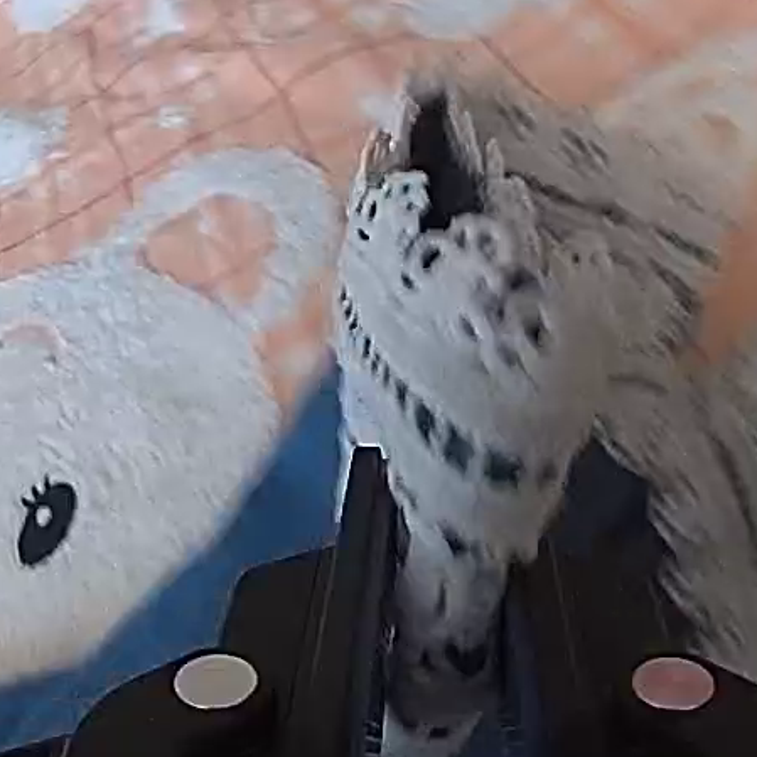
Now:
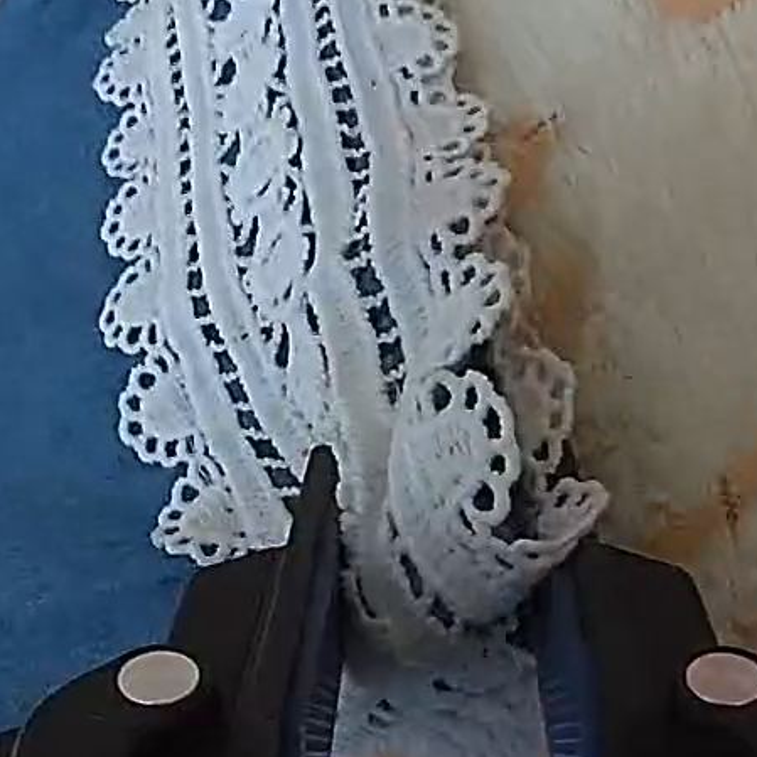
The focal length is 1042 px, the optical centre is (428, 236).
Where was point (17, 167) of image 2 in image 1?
hidden
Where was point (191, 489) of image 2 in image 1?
out of view
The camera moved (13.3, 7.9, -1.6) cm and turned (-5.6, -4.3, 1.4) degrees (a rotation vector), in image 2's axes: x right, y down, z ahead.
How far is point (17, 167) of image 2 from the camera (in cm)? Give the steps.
In image 1: hidden, so can't triangulate
Depth ≈ 21.1 cm
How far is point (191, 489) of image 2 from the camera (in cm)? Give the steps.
In image 1: out of view, so can't triangulate
Depth ≈ 13.7 cm
